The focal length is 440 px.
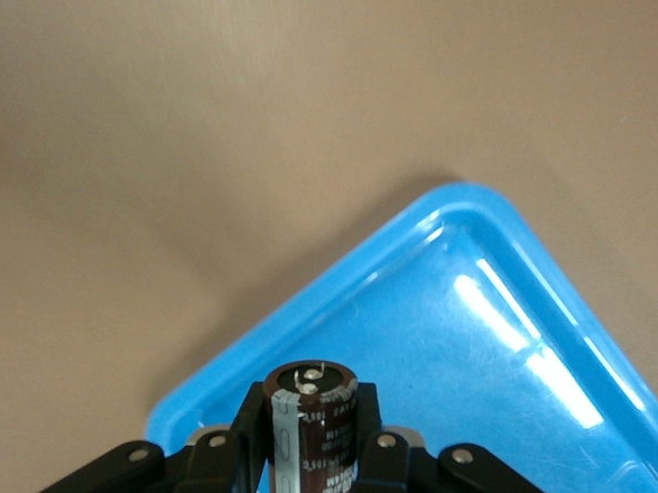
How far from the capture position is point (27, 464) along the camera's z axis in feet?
0.98

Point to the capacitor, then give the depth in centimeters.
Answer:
(312, 445), 12.6 centimeters

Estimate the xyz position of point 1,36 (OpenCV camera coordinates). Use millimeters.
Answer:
(-201, -129, 275)

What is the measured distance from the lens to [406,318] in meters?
0.27

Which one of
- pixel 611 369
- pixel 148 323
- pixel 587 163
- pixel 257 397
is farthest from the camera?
pixel 148 323

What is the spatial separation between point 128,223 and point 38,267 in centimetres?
6.8

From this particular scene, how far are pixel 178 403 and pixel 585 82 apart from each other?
1.014 feet

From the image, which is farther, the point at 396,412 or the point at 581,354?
the point at 396,412

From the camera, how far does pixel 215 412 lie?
0.28 meters

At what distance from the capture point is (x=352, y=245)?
0.895 ft

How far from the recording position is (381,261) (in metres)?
0.24

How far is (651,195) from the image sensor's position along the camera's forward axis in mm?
260

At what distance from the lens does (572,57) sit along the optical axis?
0.26 m

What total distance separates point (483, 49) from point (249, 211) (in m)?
0.17

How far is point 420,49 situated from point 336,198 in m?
0.10

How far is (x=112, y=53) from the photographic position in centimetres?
27.1

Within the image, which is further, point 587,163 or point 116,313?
point 116,313

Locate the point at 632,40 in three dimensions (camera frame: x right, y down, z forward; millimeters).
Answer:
(179, -121, 253)
